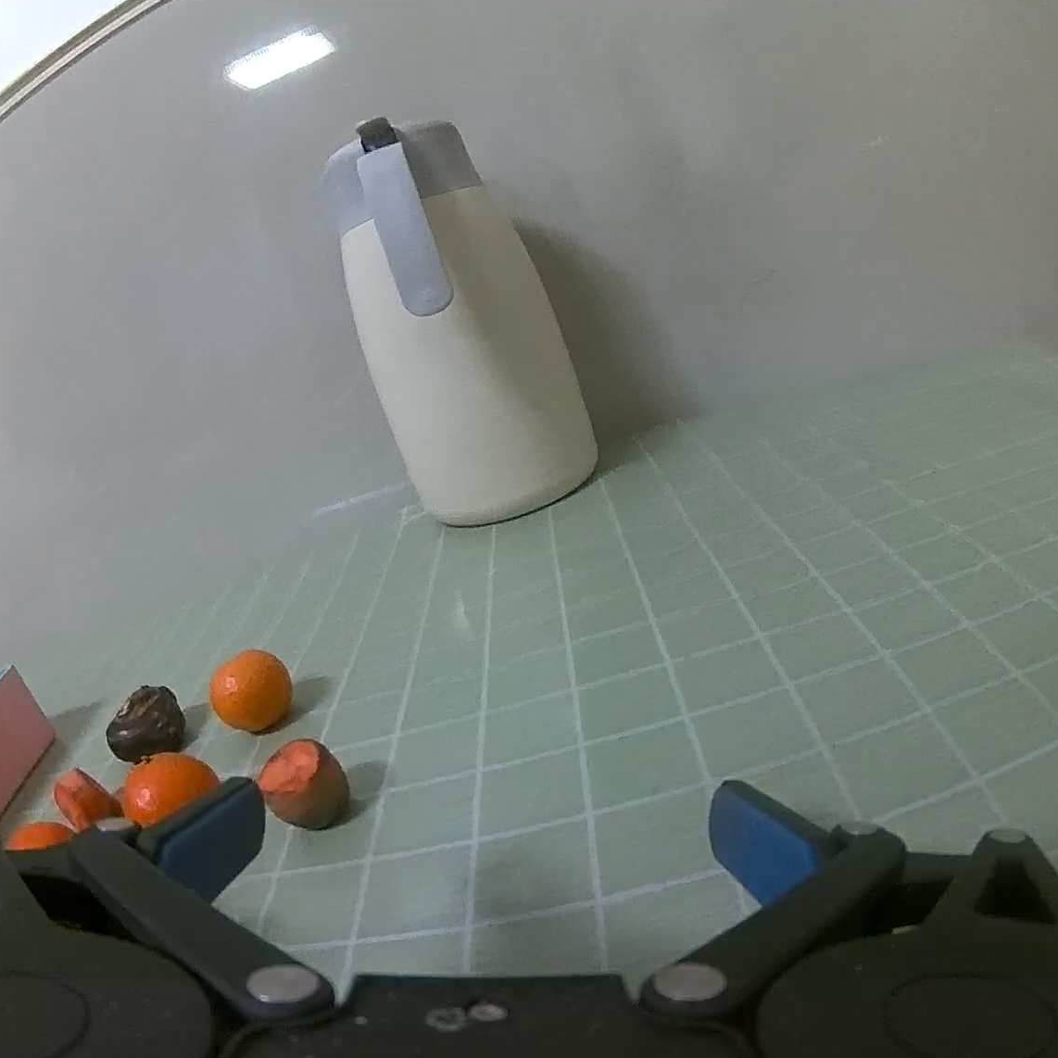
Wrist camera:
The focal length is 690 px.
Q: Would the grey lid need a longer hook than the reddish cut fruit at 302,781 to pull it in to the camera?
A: yes
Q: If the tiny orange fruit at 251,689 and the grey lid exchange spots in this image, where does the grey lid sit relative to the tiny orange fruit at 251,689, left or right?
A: left
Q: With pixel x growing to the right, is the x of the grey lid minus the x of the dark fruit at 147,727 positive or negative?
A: positive
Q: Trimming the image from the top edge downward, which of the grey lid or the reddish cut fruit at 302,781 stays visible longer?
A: the reddish cut fruit
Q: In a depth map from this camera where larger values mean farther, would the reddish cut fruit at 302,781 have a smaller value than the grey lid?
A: yes
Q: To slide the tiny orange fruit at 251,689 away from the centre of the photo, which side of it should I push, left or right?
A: right
